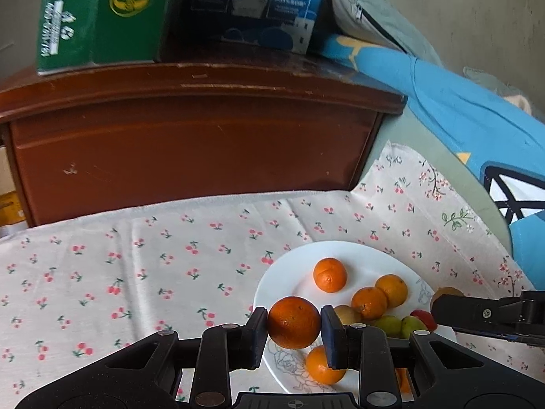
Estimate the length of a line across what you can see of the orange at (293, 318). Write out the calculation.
Real span ≈ 2.7 cm
Endpoints: (293, 296), (293, 349)
Span in the image = 349 − 296 = 53 px
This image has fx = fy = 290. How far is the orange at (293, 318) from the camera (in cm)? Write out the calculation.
Depth = focal length × real span / span in the image = 290 × 2.7 / 53 = 14.8 cm
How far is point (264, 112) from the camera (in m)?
0.283
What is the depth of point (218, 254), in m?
0.284
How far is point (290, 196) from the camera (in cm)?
37.8
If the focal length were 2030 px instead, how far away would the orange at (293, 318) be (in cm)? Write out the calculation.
Depth = focal length × real span / span in the image = 2030 × 2.7 / 53 = 103.4 cm
